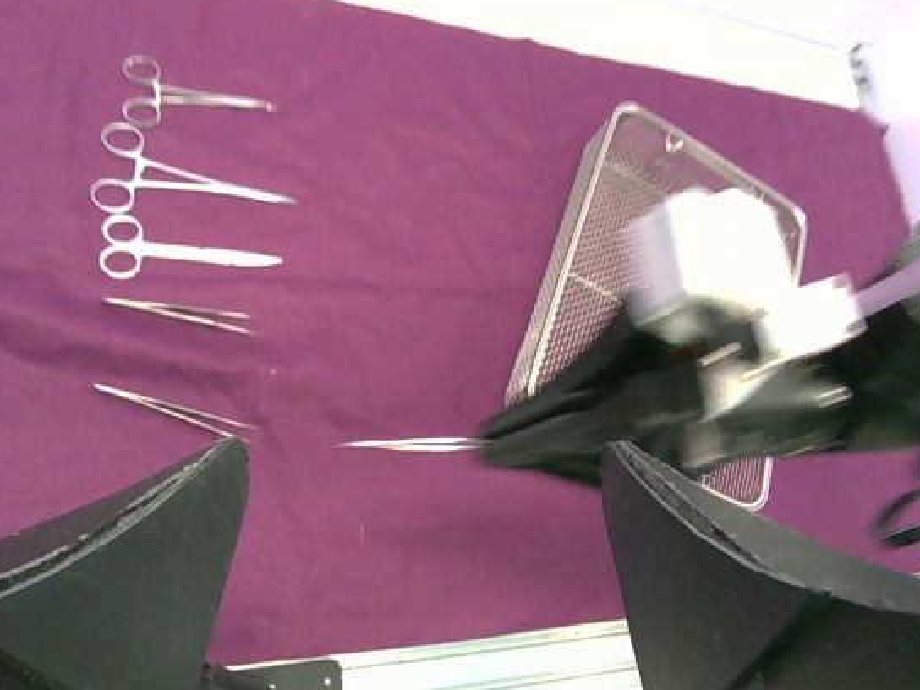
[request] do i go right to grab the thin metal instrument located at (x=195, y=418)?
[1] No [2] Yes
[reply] 1
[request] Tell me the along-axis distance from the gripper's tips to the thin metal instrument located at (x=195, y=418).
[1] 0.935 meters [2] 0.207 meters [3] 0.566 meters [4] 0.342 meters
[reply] 2
